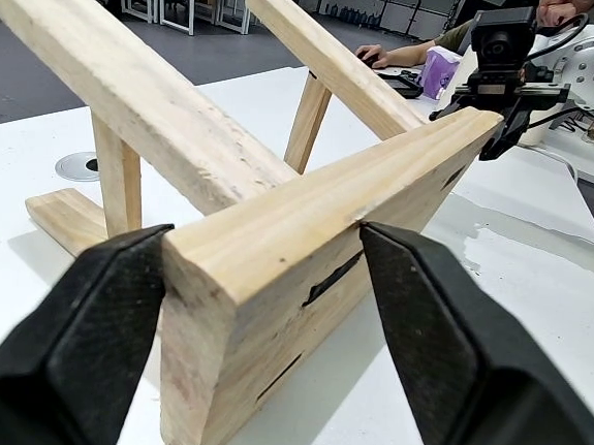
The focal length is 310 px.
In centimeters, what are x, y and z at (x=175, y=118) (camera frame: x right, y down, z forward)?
(-5.1, -4.4, 12.9)

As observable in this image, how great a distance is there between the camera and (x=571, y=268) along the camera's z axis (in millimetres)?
377

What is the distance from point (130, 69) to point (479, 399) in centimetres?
16.3

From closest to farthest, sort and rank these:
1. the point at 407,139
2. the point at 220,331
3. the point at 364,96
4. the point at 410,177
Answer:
the point at 220,331
the point at 410,177
the point at 407,139
the point at 364,96

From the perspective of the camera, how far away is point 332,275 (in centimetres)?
11.8

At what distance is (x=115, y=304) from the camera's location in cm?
6.6

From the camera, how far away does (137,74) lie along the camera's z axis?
0.443ft

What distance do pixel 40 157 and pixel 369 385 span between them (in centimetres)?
36.5

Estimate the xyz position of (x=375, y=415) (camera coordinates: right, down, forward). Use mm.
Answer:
(48, 118, 194)

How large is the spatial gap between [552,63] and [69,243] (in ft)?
1.658

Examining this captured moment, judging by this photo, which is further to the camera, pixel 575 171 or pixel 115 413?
pixel 575 171

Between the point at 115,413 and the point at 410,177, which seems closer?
the point at 115,413

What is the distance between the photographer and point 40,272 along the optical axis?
0.214 metres

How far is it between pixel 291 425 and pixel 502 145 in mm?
344

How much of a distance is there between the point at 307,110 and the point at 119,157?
0.166 metres

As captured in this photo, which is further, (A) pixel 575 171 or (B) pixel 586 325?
(A) pixel 575 171

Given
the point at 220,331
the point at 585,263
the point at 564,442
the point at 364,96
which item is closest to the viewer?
the point at 564,442

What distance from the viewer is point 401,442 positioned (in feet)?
0.609

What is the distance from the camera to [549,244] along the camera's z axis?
0.412m

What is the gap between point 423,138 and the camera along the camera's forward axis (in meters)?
0.172

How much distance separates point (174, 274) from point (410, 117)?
221mm

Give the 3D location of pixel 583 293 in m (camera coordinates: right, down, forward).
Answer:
(0.303, 0.076, 0.345)

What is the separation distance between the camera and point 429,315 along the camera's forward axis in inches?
2.57
